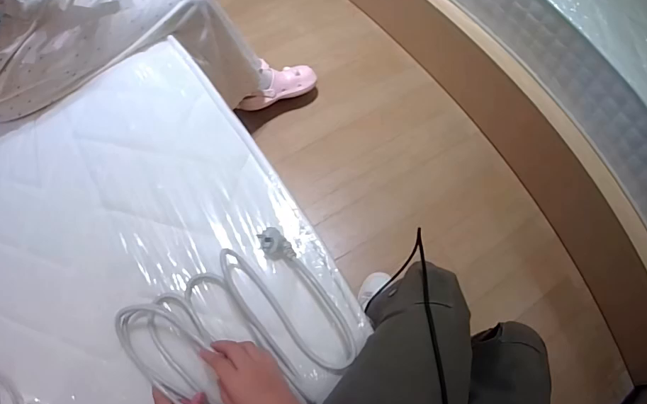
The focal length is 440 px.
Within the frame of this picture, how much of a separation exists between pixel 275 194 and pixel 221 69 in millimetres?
472

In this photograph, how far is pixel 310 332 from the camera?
1.701 ft

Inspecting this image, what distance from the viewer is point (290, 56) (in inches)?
59.51

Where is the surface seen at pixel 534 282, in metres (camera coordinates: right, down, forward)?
(0.538, 0.175, 0.990)

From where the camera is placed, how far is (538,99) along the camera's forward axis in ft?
3.205

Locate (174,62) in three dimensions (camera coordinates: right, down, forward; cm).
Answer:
(-24.8, -25.4, 71.1)

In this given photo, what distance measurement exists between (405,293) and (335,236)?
1.785 ft

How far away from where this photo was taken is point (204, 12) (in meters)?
0.784

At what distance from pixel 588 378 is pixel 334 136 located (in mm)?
952

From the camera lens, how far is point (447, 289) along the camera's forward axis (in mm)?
523

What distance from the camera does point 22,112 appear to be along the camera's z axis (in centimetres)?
64.6

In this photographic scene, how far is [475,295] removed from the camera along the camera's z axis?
3.208ft

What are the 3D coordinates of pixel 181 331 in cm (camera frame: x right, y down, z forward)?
(-17.5, 16.1, 50.6)

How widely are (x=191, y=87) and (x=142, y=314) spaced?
381 mm

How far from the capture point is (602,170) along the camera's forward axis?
90.3 cm

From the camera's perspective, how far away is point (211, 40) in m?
0.844
